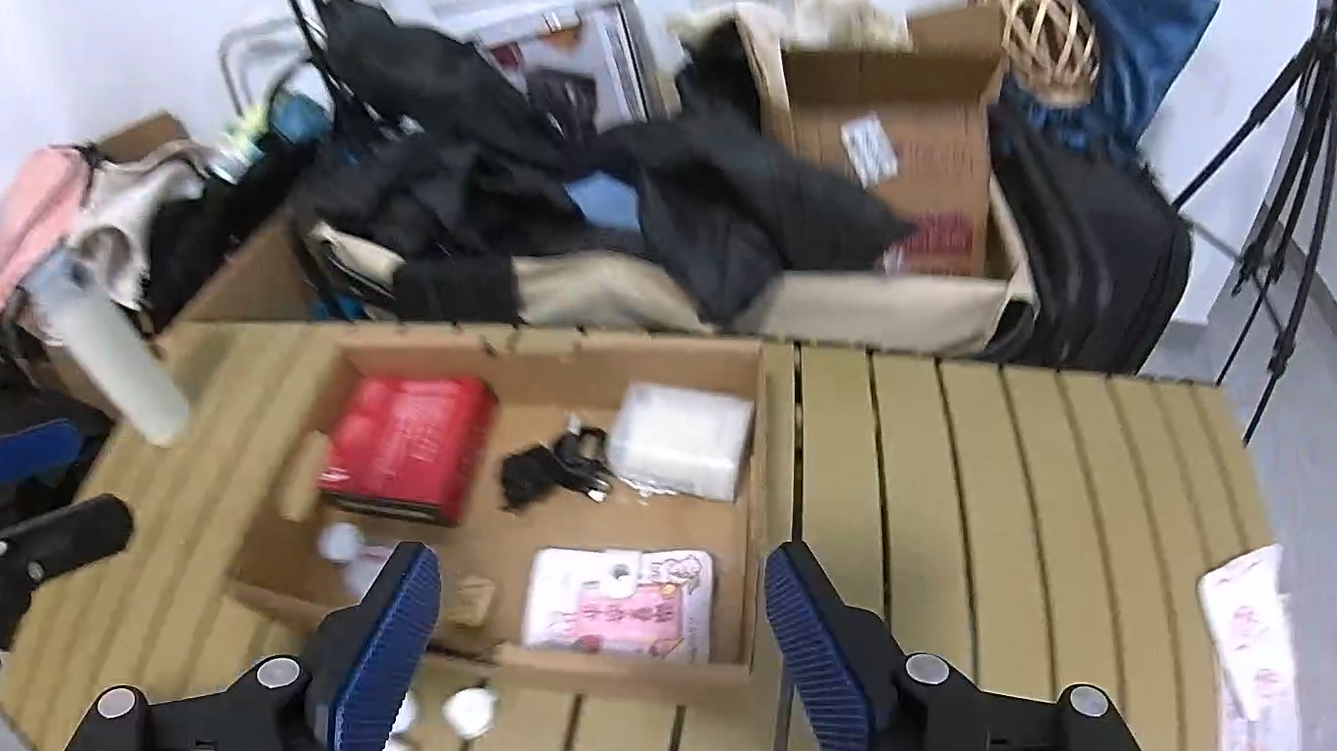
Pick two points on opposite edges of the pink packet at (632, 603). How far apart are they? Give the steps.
Physical span: about 10.8 cm
Edges: (525, 598), (712, 608)
Span in the image = sqrt((712 - 525)^2 + (608 - 598)^2) = 187 px
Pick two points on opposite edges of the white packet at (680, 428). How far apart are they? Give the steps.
Physical span: about 6.8 cm
Edges: (671, 493), (686, 389)
Span in the image = sqrt((686 - 671)^2 + (493 - 389)^2) = 105 px
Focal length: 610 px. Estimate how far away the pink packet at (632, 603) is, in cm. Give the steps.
Distance = focal length * physical span / span in the image = 610 * 10.8 / 187 = 35.2 cm
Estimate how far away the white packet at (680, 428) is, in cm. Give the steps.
Distance = focal length * physical span / span in the image = 610 * 6.8 / 105 = 39.5 cm
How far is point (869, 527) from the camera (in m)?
0.358
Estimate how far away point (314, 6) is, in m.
0.621
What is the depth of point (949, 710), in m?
0.065
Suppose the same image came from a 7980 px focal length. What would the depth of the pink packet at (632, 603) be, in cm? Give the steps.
Distance = focal length * physical span / span in the image = 7980 * 10.8 / 187 = 460.9 cm
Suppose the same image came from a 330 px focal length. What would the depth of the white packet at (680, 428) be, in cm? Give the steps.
Distance = focal length * physical span / span in the image = 330 * 6.8 / 105 = 21.4 cm
